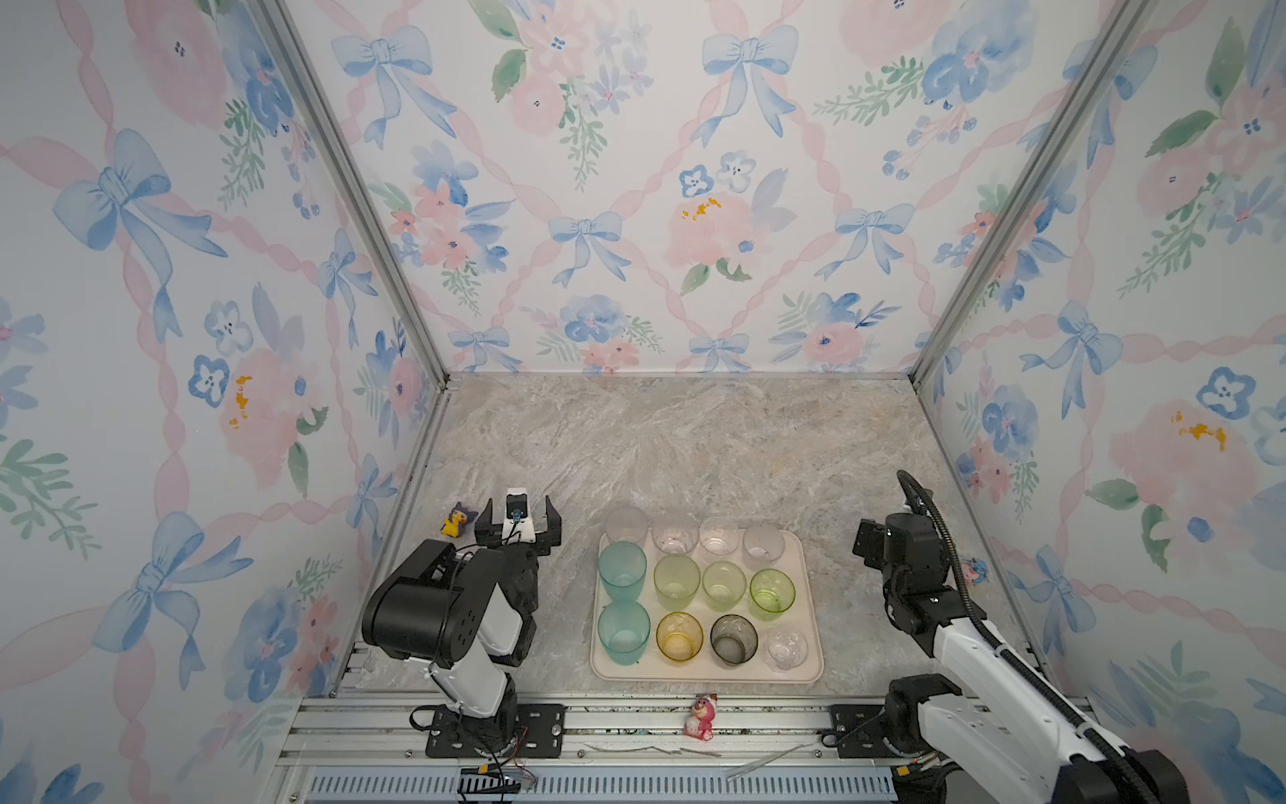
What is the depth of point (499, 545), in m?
0.810
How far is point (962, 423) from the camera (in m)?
1.123
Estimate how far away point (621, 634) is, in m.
0.841
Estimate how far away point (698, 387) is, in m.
1.234
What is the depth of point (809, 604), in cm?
87.5
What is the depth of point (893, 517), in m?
0.700
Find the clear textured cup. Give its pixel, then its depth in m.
(625, 526), 0.948 m
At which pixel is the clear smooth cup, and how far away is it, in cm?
(672, 536), 96.1 cm
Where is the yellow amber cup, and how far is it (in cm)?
(680, 636), 84.0 cm
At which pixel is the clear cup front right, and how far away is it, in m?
(798, 504), 1.021 m
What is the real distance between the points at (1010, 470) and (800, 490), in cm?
39.7
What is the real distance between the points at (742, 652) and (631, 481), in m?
0.392
